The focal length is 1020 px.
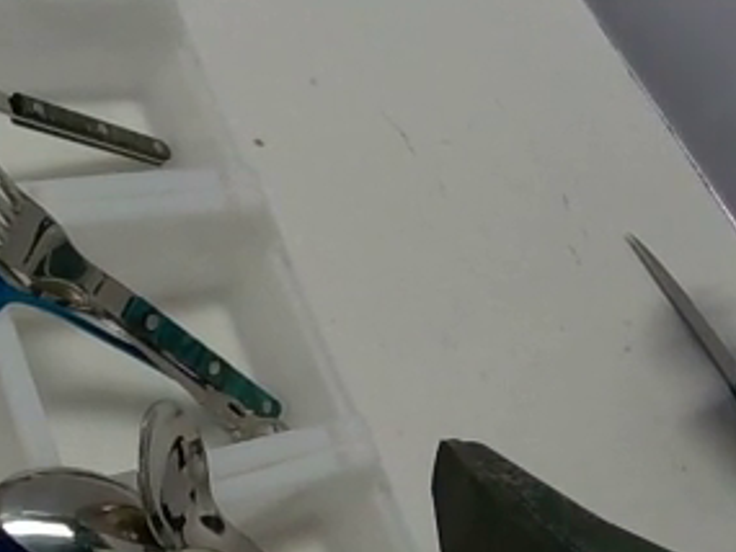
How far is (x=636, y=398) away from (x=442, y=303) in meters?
0.14

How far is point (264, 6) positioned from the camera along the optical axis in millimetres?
643

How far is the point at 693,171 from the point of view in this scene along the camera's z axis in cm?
82.1

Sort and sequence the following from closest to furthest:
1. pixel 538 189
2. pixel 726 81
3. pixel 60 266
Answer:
pixel 60 266 < pixel 538 189 < pixel 726 81

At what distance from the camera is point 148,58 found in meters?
0.51

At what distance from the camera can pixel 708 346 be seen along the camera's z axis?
710 millimetres

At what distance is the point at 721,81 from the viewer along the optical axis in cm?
87.6

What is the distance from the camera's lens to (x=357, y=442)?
0.41 m

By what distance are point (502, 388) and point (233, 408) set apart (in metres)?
0.19

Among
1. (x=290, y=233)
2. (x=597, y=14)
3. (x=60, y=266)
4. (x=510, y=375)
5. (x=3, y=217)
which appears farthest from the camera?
(x=597, y=14)

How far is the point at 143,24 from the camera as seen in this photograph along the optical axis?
49.0 cm

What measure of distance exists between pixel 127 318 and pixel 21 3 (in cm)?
15.7

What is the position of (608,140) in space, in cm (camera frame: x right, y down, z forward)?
(17.0, -9.7, 77.9)

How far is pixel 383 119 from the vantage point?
64.9 centimetres

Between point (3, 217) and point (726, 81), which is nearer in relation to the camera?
point (3, 217)

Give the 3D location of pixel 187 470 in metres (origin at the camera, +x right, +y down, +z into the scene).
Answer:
(-0.059, 0.063, 0.323)

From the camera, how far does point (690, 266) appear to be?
0.75 metres

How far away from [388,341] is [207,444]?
0.445 feet

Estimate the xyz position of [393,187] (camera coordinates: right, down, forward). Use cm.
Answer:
(1.3, -5.2, 62.1)

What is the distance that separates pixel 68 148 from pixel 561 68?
425 mm

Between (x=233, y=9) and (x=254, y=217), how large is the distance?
224mm

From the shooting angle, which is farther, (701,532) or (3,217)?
(701,532)
